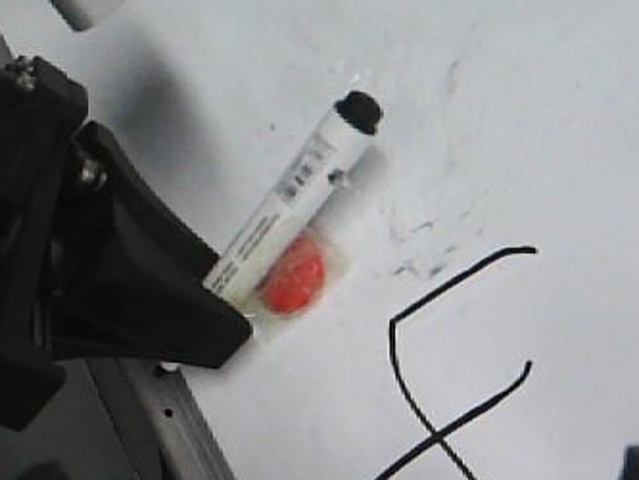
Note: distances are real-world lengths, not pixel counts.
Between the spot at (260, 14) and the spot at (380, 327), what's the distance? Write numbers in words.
thirteen centimetres
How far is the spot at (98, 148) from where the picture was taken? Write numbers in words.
thirty centimetres
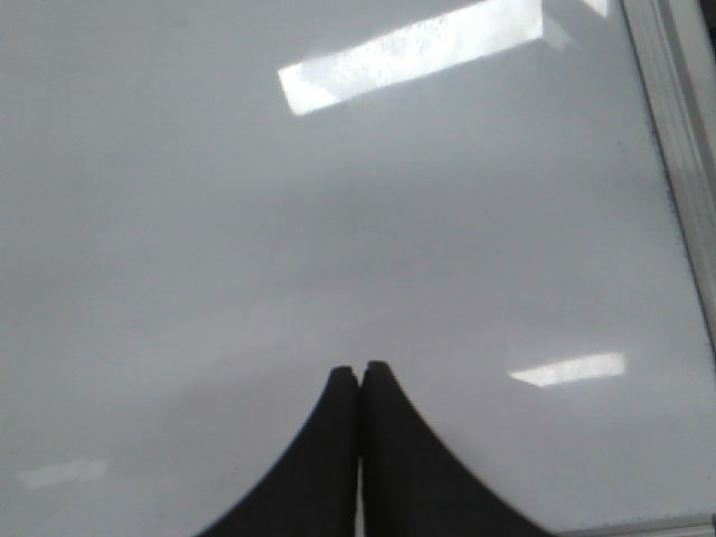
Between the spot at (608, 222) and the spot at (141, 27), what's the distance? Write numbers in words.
seventeen centimetres
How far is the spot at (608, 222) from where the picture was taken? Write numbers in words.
seventeen centimetres
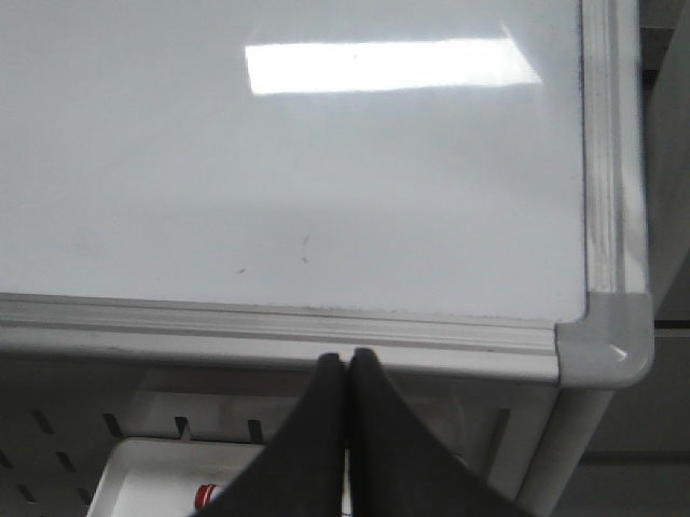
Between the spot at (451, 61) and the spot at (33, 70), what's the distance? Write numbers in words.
sixteen centimetres
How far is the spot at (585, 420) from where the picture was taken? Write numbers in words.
twenty-three centimetres
